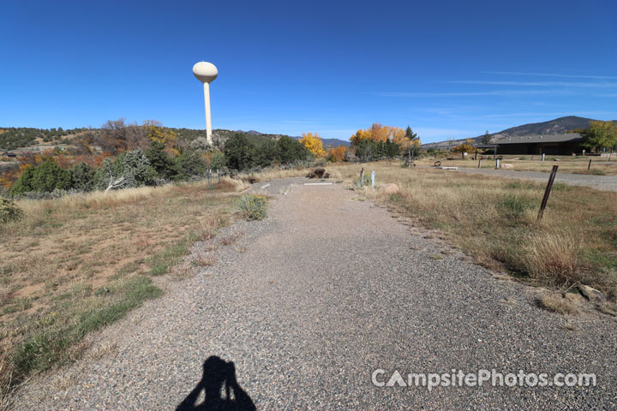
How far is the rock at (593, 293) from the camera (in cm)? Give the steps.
Endpoints: (577, 286), (605, 300)
Actual size ~ 43.0 cm
Apparent size = sqrt((605 - 577)**2 + (300 - 286)**2) = 31 px
Focal length ~ 250 px
Distance from the camera = focal length * actual size / apparent size = 250 * 43.0 / 31 = 346.8 cm
